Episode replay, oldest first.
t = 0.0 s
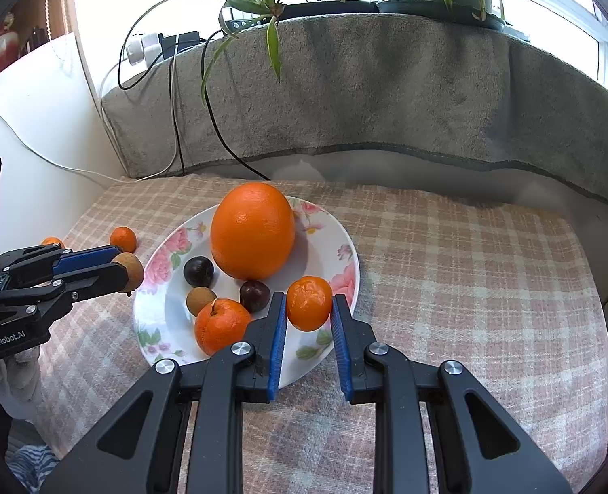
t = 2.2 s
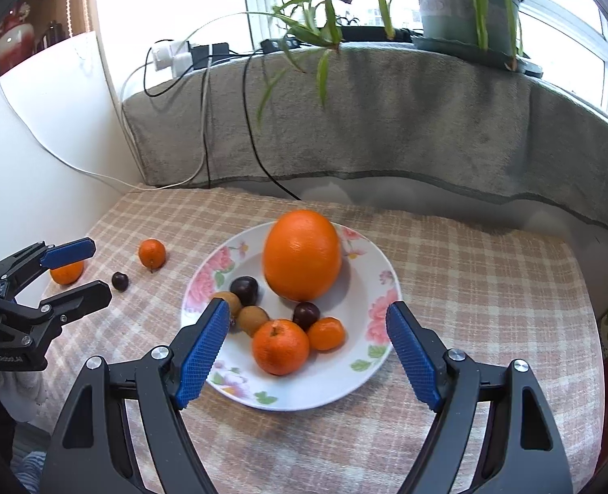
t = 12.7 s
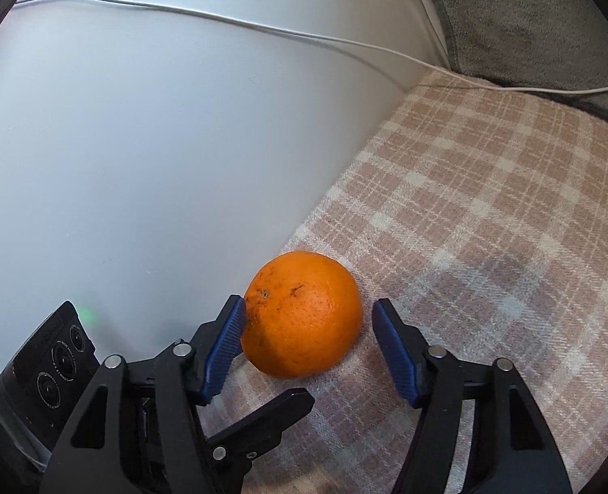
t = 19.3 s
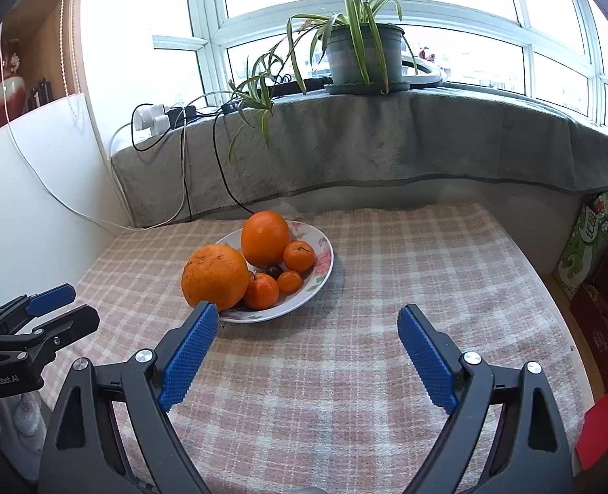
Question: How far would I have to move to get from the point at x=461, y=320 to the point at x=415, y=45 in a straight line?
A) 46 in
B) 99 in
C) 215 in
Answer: A

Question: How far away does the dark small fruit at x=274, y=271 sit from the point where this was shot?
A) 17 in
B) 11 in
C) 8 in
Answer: B

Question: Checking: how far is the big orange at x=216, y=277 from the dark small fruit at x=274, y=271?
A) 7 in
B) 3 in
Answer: B

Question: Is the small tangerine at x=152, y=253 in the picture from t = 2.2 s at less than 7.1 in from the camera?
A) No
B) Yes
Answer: A

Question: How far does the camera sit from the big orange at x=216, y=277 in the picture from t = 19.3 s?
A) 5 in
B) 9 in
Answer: B

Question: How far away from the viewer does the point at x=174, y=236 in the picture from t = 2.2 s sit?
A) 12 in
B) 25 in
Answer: A

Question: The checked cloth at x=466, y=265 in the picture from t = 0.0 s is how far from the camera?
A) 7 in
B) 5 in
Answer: A

